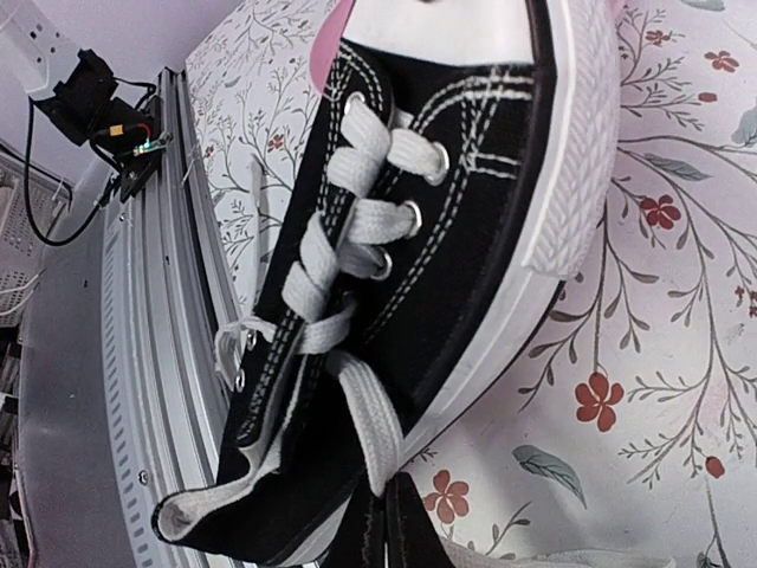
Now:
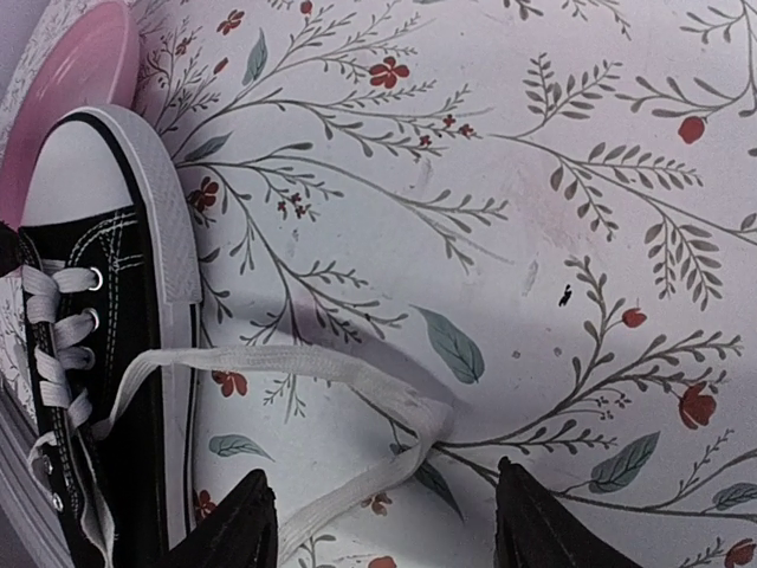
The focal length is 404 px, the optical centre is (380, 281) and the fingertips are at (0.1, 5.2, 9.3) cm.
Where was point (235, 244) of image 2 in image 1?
[679, 288]
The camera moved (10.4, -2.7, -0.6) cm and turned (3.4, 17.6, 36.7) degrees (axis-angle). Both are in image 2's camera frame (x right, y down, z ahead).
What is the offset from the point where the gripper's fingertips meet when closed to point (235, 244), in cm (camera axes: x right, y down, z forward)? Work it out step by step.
In image 1: (679, 288)
Lens distortion: too large to triangulate
Depth by eye ≈ 14.4 cm
Right of the camera ≈ -5.4 cm
Down from the camera ≈ -1.4 cm
From the fingertips = (right, down, depth) − fingertips = (-5.4, -1.4, 14.4) − (0.1, 5.2, 9.3) = (-5.5, -6.6, 5.1) cm
Between the fingers? no
